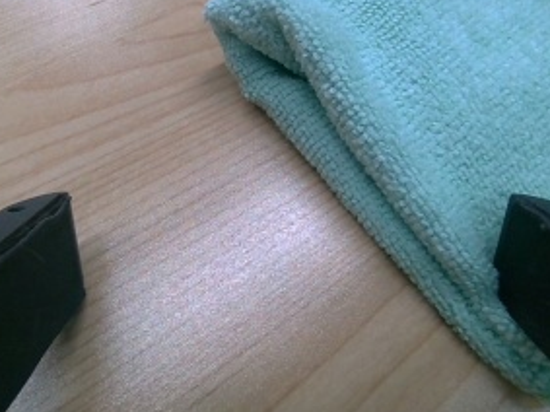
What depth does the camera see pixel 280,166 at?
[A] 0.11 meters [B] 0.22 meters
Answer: [A]
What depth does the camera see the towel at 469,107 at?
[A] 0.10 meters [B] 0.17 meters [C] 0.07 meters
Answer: [A]
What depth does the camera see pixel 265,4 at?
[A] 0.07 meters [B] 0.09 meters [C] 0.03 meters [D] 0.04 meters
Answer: [B]
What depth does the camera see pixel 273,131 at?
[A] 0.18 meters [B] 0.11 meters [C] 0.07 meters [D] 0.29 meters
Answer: [B]
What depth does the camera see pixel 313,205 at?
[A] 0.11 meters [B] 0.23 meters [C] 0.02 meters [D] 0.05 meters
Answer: [A]
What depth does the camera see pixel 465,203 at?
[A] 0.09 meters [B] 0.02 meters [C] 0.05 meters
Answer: [A]
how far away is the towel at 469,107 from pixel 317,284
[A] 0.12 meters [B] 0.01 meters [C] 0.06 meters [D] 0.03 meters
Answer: [C]
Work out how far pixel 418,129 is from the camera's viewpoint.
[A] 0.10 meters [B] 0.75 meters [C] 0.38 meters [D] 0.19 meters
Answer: [A]
